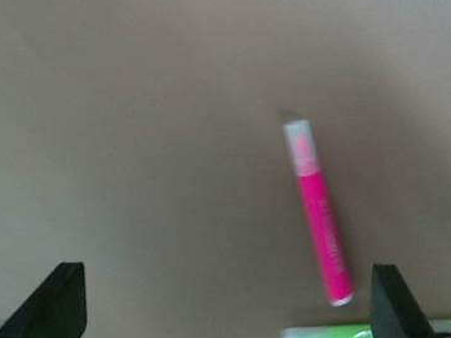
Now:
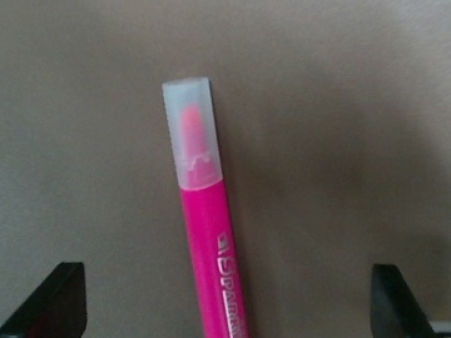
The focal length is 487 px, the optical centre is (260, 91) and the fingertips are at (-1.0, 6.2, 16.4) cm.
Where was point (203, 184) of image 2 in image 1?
[310, 172]
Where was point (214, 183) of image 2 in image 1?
[316, 172]
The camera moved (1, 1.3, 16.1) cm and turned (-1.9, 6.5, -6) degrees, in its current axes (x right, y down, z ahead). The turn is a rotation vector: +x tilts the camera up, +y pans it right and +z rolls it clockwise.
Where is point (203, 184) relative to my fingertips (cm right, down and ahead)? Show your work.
Same point in image 1: (310, 172)
Lens distortion: small
Corrected for the turn = (310, 172) rotated by (1.9, -6.5, 6) degrees = (247, 157)
Disparity in x = 247 − 203 = 44 px
Pixels from centre = 247 − 260 = -13 px
Depth = (focal length × move right − pixels from centre × move ahead) / disparity = (487 × 1 − (-13) × 16.1) / 44 = (487 − (-209.3)) / 44 = 696.3 / 44 = 15.8 cm
Right of the camera = (x − centre x) × depth / focal length = (203 − 260) × 15.8 / 487 = -1.8 cm
Down from the camera = (y − centre y) × depth / focal length = (184 − 91) × 15.8 / 487 = 3.0 cm
From the fingertips = (right, down, depth) − fingertips = (-1.8, 3.0, 15.8) − (-1.0, 6.2, 16.4) = (-0.8, -3.2, -0.6) cm
If I closed now, would that point be between the fingertips? no
